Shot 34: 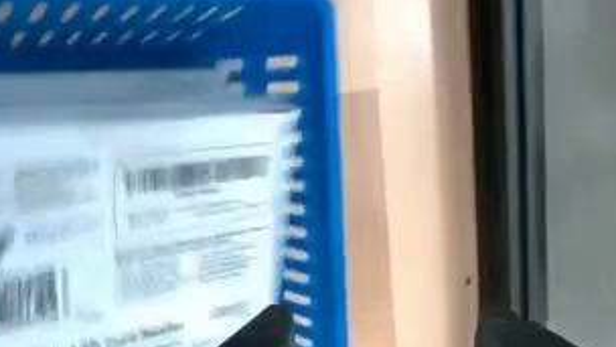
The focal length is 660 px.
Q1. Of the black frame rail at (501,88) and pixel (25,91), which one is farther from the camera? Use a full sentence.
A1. Of pixel (25,91) and the black frame rail at (501,88), the one farther from the camera is the black frame rail at (501,88).

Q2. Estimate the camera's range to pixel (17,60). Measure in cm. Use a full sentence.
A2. From where the picture was taken, pixel (17,60) is about 17.0 cm away.

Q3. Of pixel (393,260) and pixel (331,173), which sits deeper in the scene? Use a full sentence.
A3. Measured from the camera, the farther of pixel (393,260) and pixel (331,173) is pixel (393,260).

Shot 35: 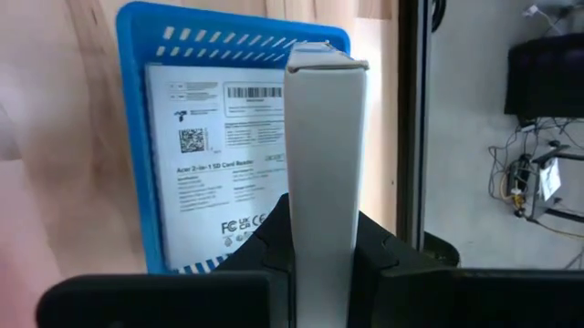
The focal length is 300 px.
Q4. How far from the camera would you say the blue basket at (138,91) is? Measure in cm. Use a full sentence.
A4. The blue basket at (138,91) is at a depth of 11.5 cm.

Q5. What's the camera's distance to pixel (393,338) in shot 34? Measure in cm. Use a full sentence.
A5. Measured from the camera, pixel (393,338) in shot 34 is 28.4 cm away.

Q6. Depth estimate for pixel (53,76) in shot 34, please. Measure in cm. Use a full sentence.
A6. Looking through the camera, pixel (53,76) in shot 34 is about 18.0 cm away.

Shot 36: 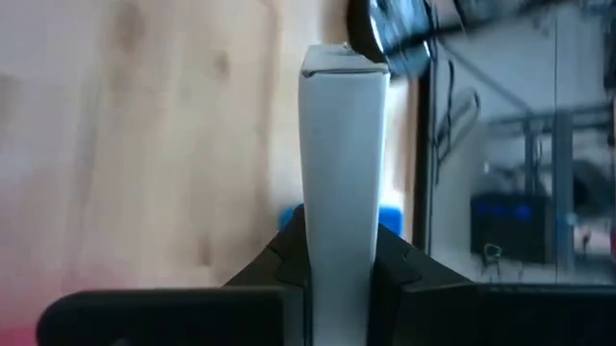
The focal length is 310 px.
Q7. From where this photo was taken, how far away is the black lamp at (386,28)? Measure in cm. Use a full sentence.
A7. The distance between the lens and the black lamp at (386,28) is 34.8 cm.

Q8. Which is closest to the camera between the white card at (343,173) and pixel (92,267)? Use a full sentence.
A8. Comparing how far the white card at (343,173) and pixel (92,267) are from the camera, the nearer is the white card at (343,173).

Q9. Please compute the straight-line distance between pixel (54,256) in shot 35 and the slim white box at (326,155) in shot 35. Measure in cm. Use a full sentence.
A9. Measured point to point, pixel (54,256) in shot 35 and the slim white box at (326,155) in shot 35 are 17.4 cm apart.

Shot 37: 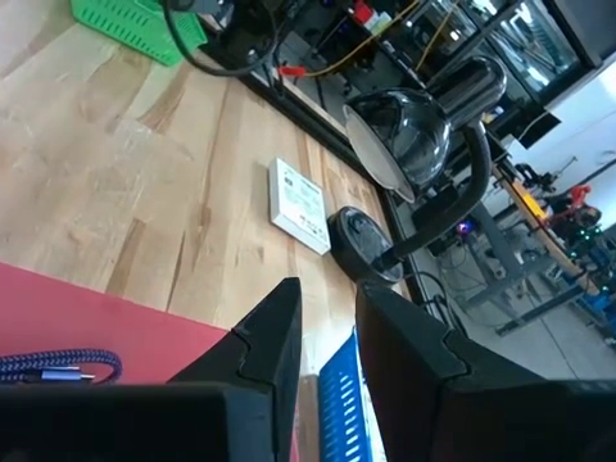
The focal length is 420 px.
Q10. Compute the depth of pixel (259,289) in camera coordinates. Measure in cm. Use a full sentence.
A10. Relative to the camera, pixel (259,289) sits at a depth of 38.7 cm.

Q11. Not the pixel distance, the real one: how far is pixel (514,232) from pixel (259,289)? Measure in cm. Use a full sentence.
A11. A string stretched from pixel (514,232) to pixel (259,289) would measure 354.7 cm.

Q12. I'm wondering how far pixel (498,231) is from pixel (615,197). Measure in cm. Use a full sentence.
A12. The direct distance between pixel (615,197) and pixel (498,231) works out to 138.5 cm.

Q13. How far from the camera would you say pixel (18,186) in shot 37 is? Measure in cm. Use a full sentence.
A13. Looking through the camera, pixel (18,186) in shot 37 is about 27.2 cm away.

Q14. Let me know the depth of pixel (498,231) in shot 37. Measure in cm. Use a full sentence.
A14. From where the picture was taken, pixel (498,231) in shot 37 is about 329.1 cm away.

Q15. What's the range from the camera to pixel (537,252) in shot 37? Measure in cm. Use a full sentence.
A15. The distance between the lens and pixel (537,252) in shot 37 is 333.2 cm.

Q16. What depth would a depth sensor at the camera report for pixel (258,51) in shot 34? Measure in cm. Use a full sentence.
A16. The depth of pixel (258,51) in shot 34 is 19.1 cm.

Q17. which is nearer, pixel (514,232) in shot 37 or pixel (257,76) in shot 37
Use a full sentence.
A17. In the depth comparison of pixel (514,232) in shot 37 and pixel (257,76) in shot 37, the closer one is pixel (257,76) in shot 37.

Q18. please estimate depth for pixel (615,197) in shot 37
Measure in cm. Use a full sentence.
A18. The camera depth at pixel (615,197) in shot 37 is 377.3 cm.

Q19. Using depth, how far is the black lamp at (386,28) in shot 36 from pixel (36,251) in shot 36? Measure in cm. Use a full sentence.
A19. In the real scene, the black lamp at (386,28) in shot 36 and pixel (36,251) in shot 36 are separated by 35.8 cm, point to point.

